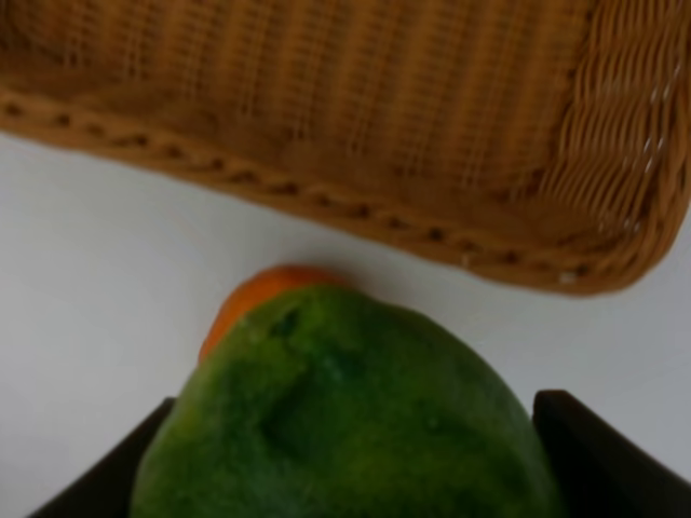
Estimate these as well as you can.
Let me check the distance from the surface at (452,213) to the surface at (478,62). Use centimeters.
Around 8.0 cm
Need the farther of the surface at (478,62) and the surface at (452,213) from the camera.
The surface at (478,62)
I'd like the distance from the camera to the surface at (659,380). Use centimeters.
Around 29.2 cm
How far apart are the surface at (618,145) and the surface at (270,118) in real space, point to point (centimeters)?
Around 13.6 cm
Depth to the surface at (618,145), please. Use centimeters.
Around 24.8 cm
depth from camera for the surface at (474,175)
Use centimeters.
Around 27.3 cm
